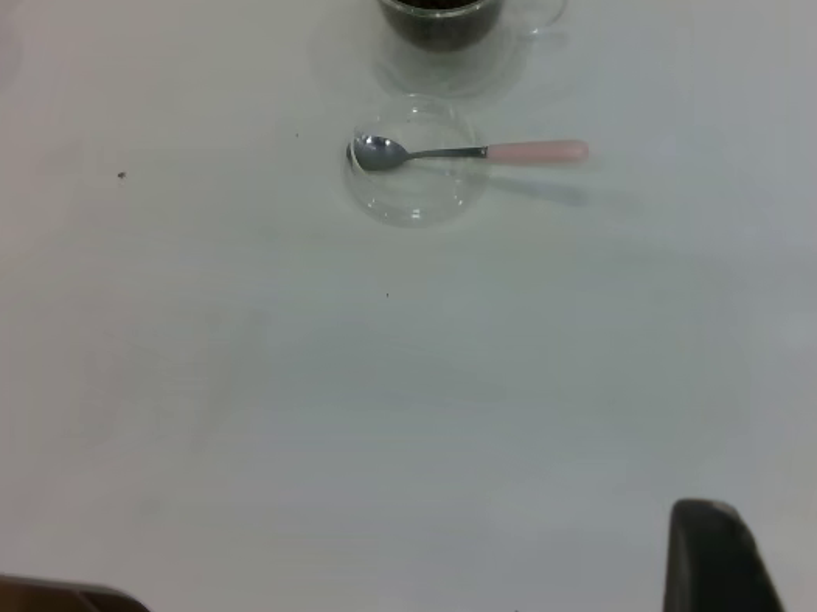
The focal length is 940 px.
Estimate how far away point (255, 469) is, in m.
0.485
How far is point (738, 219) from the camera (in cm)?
54.9
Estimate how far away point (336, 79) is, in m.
0.609
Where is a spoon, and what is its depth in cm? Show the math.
Pixel: (378, 153)
Edges: (347, 153), (587, 153)
Size in the image = 587 − 347 = 240 px
Actual size ≈ 14.6 cm
Depth = focal length × actual size ÷ size in the image = 940 × 14.6 ÷ 240 = 57.2 cm
